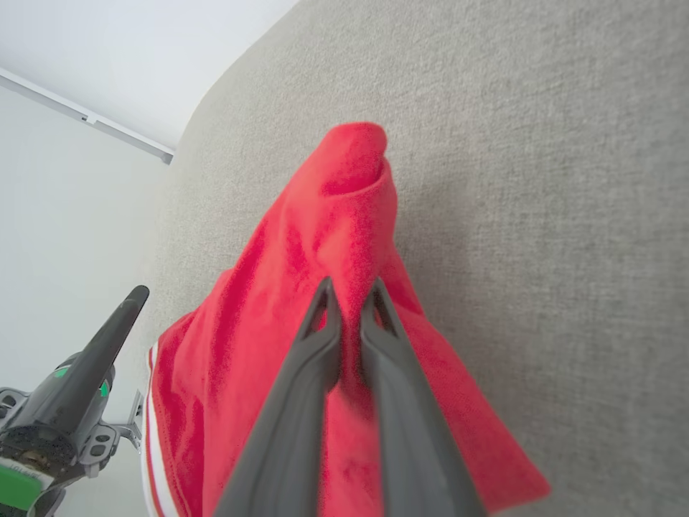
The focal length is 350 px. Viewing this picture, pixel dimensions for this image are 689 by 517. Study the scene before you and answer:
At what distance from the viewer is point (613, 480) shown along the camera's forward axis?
90 millimetres

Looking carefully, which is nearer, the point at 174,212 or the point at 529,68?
the point at 529,68

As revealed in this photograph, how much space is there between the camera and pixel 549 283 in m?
0.11

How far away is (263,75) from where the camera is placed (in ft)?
1.13

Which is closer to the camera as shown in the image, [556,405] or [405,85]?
[556,405]

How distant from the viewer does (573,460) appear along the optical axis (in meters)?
0.10

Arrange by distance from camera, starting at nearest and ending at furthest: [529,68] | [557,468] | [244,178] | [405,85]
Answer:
1. [557,468]
2. [529,68]
3. [405,85]
4. [244,178]

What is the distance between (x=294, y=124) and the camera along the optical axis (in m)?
0.26

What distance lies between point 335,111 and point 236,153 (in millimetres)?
144

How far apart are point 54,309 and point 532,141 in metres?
1.23

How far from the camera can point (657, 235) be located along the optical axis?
0.308 feet

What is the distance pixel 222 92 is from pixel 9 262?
2.975 feet

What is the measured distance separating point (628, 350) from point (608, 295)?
0.050 feet

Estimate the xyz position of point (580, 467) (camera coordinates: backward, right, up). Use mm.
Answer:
(-96, 65, -57)

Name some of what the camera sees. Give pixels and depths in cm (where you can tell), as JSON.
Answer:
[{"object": "red garment", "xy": [345, 187]}, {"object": "grey fabric-covered counter", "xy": [596, 216], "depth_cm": 10.5}]

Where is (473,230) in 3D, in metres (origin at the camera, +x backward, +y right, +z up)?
(-0.133, 0.048, 0.010)

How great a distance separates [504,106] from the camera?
5.36 inches

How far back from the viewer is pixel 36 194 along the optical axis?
96.1cm
